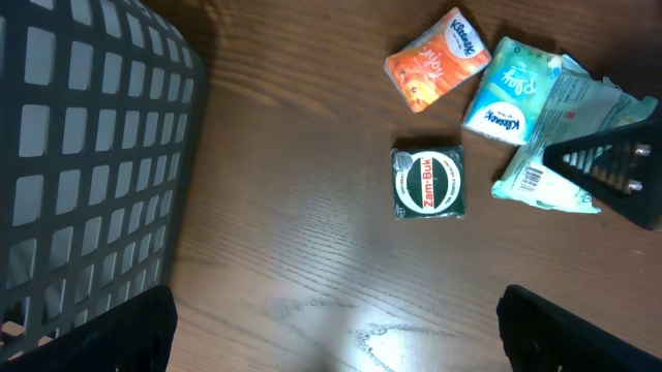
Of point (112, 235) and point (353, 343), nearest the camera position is point (112, 235).
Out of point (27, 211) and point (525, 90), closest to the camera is point (27, 211).
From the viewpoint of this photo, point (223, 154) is 35.0 centimeters away.
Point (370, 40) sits 30.9 centimeters from the camera.
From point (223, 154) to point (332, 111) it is 12.3 centimeters.
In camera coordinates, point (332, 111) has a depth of 32.5 centimeters.
